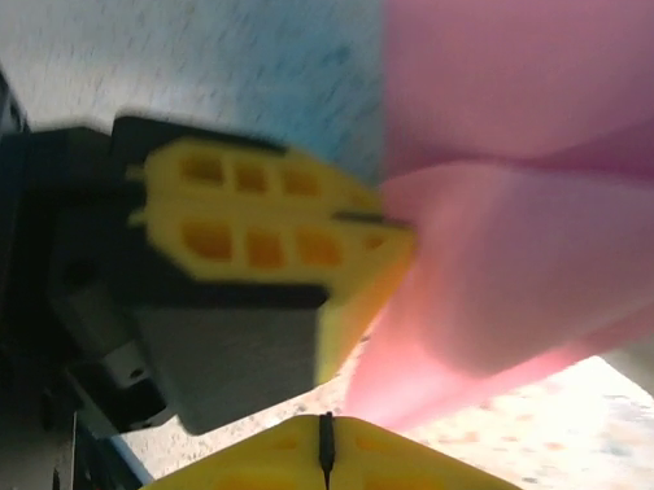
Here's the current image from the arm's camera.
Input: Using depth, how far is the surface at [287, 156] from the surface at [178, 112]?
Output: Looks like 0.105 metres.
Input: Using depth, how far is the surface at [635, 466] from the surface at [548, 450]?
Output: Looks like 0.018 metres.
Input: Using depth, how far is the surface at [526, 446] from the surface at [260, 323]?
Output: Looks like 0.071 metres.
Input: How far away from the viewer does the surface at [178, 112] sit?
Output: It's about 0.208 metres away.
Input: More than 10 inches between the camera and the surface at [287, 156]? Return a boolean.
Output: False
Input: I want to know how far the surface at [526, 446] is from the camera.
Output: Depth: 0.117 metres.
